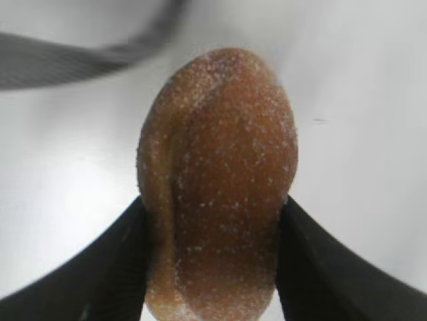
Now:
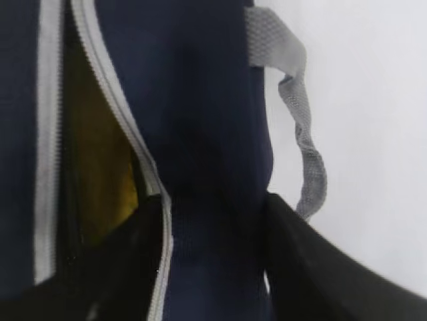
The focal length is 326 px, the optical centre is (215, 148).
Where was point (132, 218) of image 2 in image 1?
on the gripper
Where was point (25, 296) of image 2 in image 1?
on the gripper
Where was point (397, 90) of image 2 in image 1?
out of view
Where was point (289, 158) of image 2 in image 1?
out of view
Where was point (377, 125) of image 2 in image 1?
out of view
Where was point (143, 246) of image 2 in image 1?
on the gripper
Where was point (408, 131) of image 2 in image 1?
out of view
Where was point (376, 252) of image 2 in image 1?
out of view
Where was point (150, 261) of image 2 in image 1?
on the gripper
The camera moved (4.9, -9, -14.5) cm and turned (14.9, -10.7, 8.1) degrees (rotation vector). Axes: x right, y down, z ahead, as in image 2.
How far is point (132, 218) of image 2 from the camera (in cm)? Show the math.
Match in image 1: it moves with the camera, so can't triangulate
Depth by eye ≈ 9.8 cm
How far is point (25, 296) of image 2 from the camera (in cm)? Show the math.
Match in image 1: it moves with the camera, so can't triangulate
Depth by eye ≈ 6.2 cm
